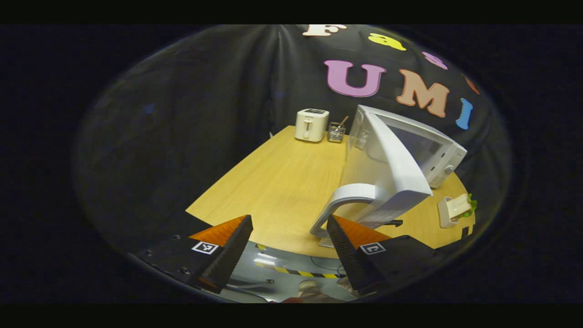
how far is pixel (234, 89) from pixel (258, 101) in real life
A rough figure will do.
~22 centimetres
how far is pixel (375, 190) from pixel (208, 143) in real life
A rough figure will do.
~53 centimetres
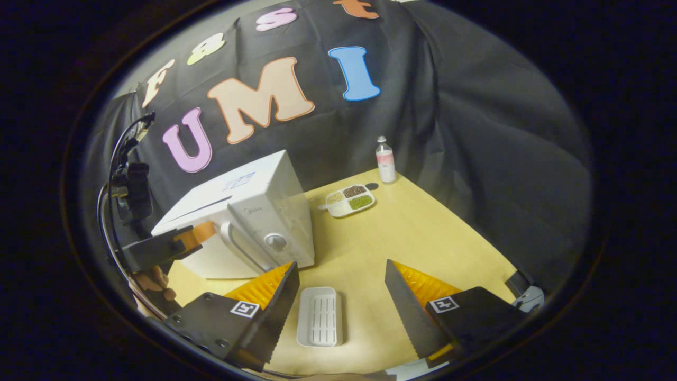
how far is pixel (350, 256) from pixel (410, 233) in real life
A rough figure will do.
~15 centimetres
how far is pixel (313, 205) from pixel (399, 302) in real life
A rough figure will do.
~51 centimetres
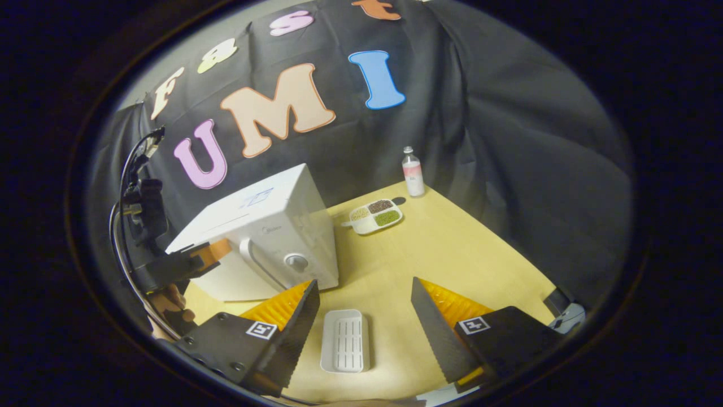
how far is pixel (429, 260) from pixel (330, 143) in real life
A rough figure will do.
~50 centimetres
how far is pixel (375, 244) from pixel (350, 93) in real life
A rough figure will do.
~54 centimetres
